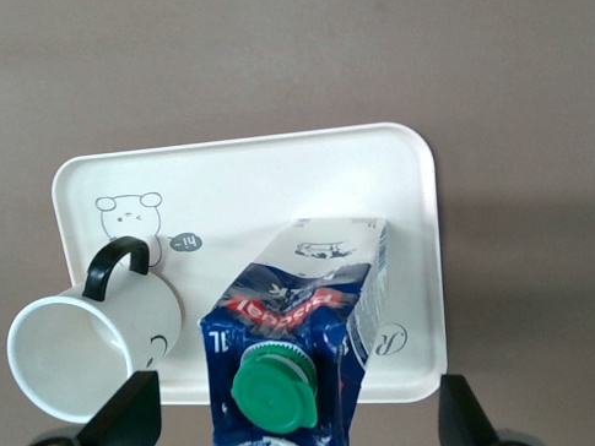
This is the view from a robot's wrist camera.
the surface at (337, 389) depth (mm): 178
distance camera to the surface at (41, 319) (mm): 342
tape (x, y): Not in this picture
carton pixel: (290, 322)
